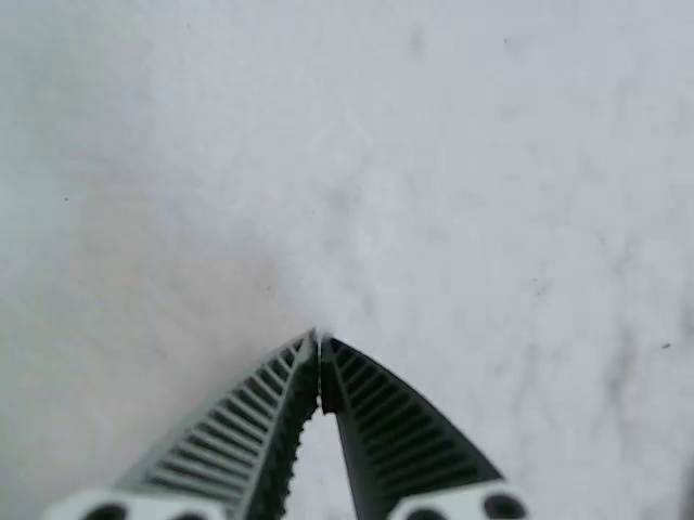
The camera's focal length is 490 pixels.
Input: I want to know how far the bare white table near x=488, y=163 is from the camera.
Output: 6.2 in.
Input: How far does the bare white table near x=488, y=163 sit from pixel x=580, y=350?
Output: 2.5 in.
Input: Would you say pixel x=593, y=95 sits under 10 in away from the camera?
Output: Yes.
